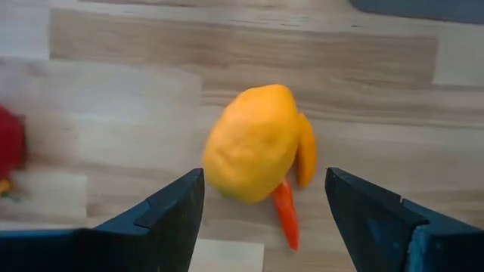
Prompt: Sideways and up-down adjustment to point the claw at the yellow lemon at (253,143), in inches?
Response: 0.3 to the left / 0.2 up

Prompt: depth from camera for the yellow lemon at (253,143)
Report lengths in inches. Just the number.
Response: 5.4

